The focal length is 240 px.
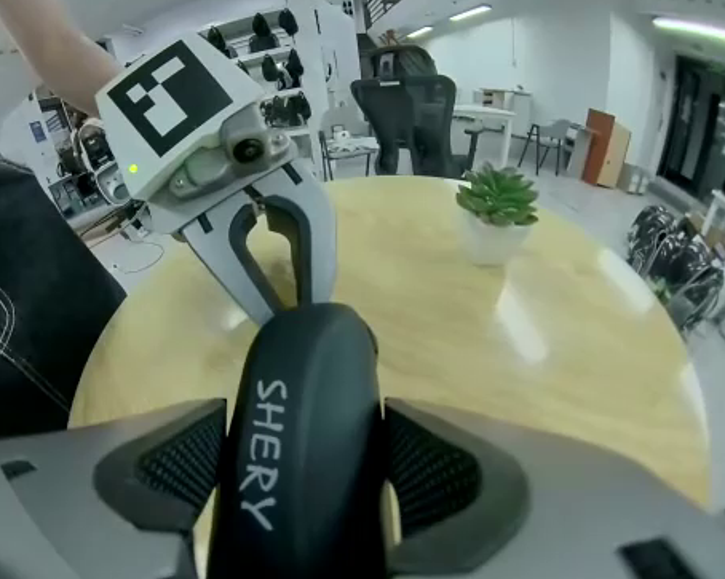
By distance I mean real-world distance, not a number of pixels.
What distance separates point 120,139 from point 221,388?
0.544 feet

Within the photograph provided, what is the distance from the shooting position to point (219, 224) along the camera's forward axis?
128 millimetres

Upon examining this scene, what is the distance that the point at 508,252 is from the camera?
0.695ft

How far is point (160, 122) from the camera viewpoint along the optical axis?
0.081 meters

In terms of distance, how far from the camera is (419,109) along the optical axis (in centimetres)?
95.9

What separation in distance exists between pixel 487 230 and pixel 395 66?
41.89 inches

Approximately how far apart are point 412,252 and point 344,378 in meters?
0.179

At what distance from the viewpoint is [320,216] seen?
0.493 ft

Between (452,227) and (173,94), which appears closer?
(173,94)

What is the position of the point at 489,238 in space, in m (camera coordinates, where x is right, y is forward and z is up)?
(0.108, 0.201, 0.042)

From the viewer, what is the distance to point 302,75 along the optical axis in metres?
1.878

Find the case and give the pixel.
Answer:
(291,421)

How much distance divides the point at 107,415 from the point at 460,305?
0.939ft

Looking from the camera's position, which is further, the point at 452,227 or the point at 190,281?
the point at 452,227

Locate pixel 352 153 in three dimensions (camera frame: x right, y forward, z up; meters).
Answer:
(-0.046, 1.800, 1.085)

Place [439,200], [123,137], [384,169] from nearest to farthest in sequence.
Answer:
1. [123,137]
2. [439,200]
3. [384,169]

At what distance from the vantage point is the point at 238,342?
0.166 metres

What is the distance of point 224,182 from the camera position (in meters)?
0.121
